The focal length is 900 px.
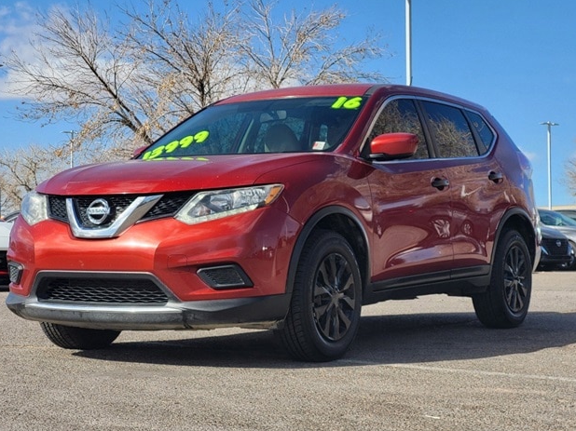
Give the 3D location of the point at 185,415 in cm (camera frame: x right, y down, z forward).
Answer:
(-45, 87, 391)

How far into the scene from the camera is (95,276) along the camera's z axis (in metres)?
5.04

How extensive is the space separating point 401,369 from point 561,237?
15658 millimetres

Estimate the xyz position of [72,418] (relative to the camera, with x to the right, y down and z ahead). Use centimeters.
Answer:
(-93, 87, 385)

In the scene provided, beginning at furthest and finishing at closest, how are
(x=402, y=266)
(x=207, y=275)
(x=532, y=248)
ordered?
(x=532, y=248) → (x=402, y=266) → (x=207, y=275)

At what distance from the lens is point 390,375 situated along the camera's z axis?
5.00 meters

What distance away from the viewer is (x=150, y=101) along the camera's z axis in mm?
24247

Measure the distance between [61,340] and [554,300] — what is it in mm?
6793

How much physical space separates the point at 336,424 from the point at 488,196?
154 inches

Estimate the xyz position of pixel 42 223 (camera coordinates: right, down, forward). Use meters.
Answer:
(-1.47, 0.05, 5.34)

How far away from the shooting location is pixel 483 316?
756 cm

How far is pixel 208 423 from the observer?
3.77m

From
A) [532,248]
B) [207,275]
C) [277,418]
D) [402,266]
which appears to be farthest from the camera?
[532,248]

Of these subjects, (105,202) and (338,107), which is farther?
(338,107)

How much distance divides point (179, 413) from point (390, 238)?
2.50 m

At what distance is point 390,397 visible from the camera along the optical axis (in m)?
4.36

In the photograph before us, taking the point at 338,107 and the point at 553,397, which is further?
the point at 338,107

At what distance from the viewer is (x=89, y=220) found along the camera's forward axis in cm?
512

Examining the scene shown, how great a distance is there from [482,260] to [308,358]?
2358 millimetres

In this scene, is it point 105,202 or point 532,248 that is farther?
point 532,248

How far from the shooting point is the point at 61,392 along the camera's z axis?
14.6 feet

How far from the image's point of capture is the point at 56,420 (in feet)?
12.6

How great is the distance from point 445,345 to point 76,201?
9.33 ft
